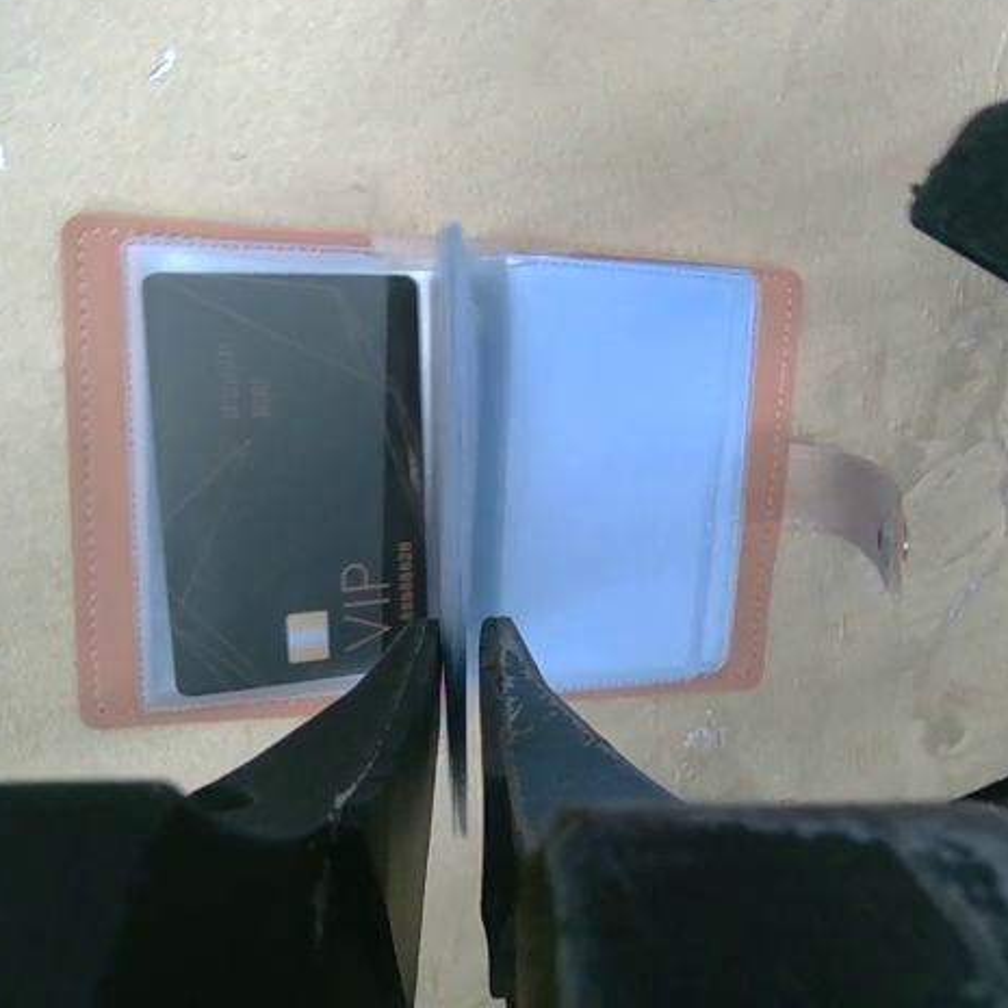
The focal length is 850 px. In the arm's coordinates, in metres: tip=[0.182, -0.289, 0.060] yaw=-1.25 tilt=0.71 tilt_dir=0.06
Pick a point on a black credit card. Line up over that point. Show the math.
Black credit card: at (282, 477)
Where the gripper would land: (429, 581)
Offset right in the picture ≈ -0.030 m
Offset up in the picture ≈ 0.024 m
Picture right, in the arm's axes = (cos(yaw), sin(yaw)) = (cos(-1.25), sin(-1.25)) = (0.315, -0.949)
Picture up, in the arm's axes = (-sin(yaw), cos(yaw)) = (0.949, 0.315)
Move = offset right · picture right + offset up · picture up = -0.030 · (0.315, -0.949) + 0.024 · (0.949, 0.315) = (0.013, 0.036) m
Target = tip + move = (0.182, -0.289) + (0.013, 0.036) = (0.195, -0.253) m
Distance to move = √(0.013² + 0.036²) = 0.038 m
Already lined up (within 0.02 m)? 0.038 ≥ 0.02, so no
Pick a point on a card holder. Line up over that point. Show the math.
Card holder: at (102, 514)
Where the gripper would land: (429, 581)
Offset right in the picture ≈ -0.067 m
Offset up in the picture ≈ 0.016 m
Picture right, in the arm's axes = (cos(yaw), sin(yaw)) = (cos(-1.25), sin(-1.25)) = (0.315, -0.949)
Picture up, in the arm's axes = (-sin(yaw), cos(yaw)) = (0.949, 0.315)
Move = offset right · picture right + offset up · picture up = -0.067 · (0.315, -0.949) + 0.016 · (0.949, 0.315) = (-0.006, 0.069) m
Target = tip + move = (0.182, -0.289) + (-0.006, 0.069) = (0.176, -0.220) m
Distance to move = √((-0.006)² + 0.069²) = 0.069 m
Already lined up (within 0.02 m)? 0.069 ≥ 0.02, so no
